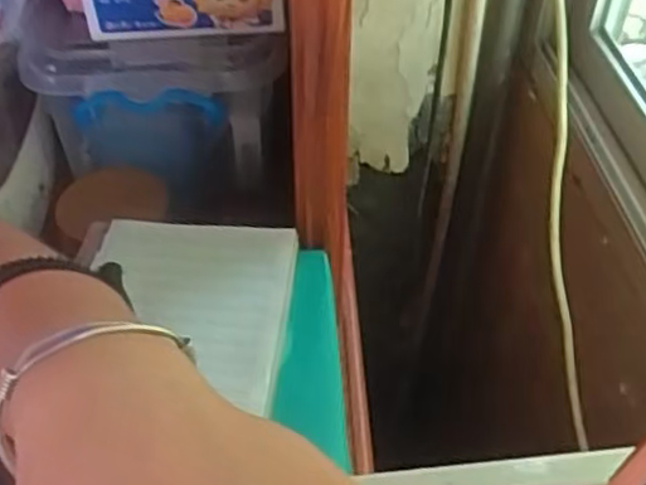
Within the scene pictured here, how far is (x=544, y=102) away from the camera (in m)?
0.87

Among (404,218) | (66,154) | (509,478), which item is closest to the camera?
(509,478)

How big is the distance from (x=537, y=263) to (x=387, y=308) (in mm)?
236

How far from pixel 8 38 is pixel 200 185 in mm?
188

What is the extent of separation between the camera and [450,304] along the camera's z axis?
1.07 m

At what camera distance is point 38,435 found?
7.73 inches

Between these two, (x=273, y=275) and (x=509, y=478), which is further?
(x=273, y=275)

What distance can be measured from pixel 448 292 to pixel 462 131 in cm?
22.3

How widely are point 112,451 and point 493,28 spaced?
0.79 meters

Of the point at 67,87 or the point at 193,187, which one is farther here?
the point at 193,187

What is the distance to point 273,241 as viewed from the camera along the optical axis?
1.783ft

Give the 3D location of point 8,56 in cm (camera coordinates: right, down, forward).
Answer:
(-23.9, -14.1, 60.0)

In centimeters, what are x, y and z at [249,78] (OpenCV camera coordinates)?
(-5.2, -11.8, 57.6)

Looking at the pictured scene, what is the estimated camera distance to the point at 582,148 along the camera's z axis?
30.70 inches

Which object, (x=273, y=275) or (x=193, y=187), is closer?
(x=273, y=275)

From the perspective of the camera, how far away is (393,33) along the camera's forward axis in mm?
878

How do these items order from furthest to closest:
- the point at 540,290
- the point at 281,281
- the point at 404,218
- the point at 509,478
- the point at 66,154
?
the point at 404,218, the point at 540,290, the point at 66,154, the point at 281,281, the point at 509,478

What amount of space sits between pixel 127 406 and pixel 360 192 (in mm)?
899

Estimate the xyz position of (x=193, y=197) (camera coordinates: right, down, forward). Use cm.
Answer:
(-11.0, -3.9, 68.1)

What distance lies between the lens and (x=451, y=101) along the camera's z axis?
0.93 m

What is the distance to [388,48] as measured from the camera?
34.98 inches

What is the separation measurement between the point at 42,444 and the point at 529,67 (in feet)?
2.55

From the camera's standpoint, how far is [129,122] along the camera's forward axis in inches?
25.34
